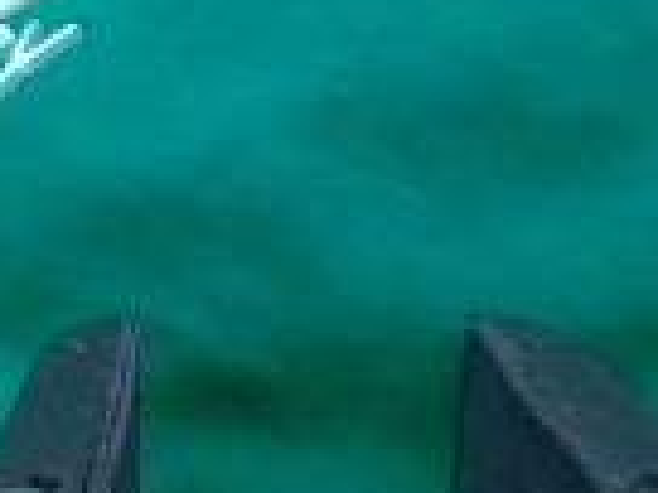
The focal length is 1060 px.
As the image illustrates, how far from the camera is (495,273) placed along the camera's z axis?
0.11 meters

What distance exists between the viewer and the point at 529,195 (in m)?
0.12

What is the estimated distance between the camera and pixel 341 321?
0.10 meters

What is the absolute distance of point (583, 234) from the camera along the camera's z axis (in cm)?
11.1
